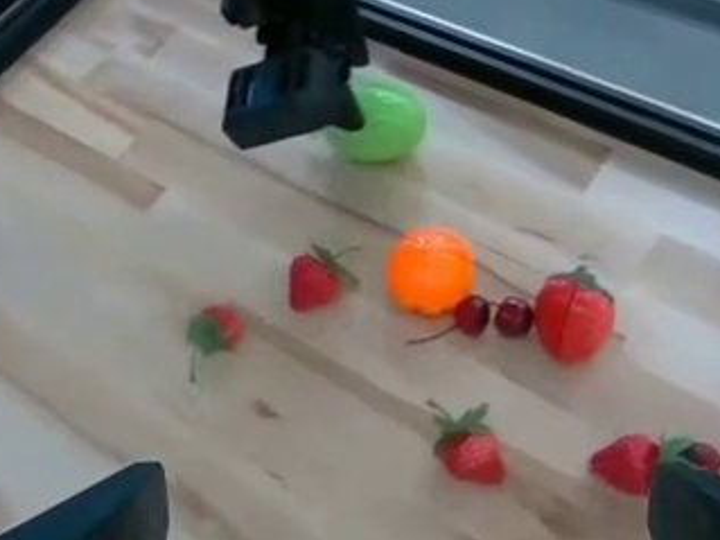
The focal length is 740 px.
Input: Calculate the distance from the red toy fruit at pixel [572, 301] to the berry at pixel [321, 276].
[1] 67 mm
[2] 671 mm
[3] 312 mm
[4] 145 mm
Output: 4
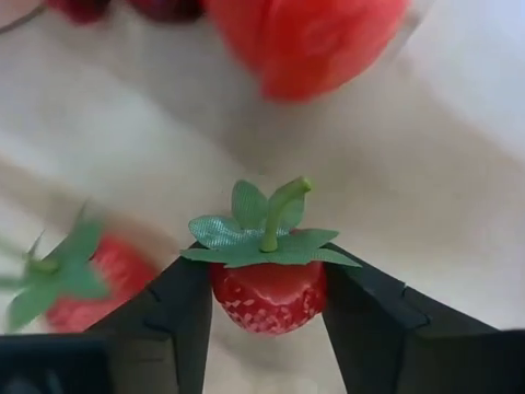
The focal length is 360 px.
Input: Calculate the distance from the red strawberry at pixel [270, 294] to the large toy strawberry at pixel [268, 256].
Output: 9 mm.
